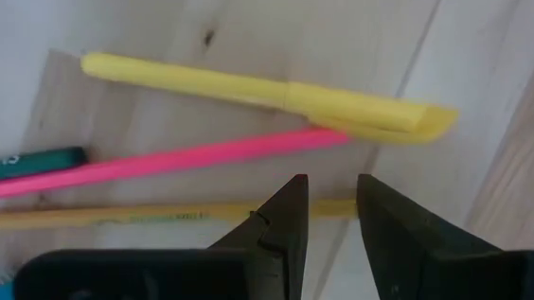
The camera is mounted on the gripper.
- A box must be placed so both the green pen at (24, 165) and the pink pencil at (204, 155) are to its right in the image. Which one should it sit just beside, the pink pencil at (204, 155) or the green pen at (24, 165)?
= the green pen
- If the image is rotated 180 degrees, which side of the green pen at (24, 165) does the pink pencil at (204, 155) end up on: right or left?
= left
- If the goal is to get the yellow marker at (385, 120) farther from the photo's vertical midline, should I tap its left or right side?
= left
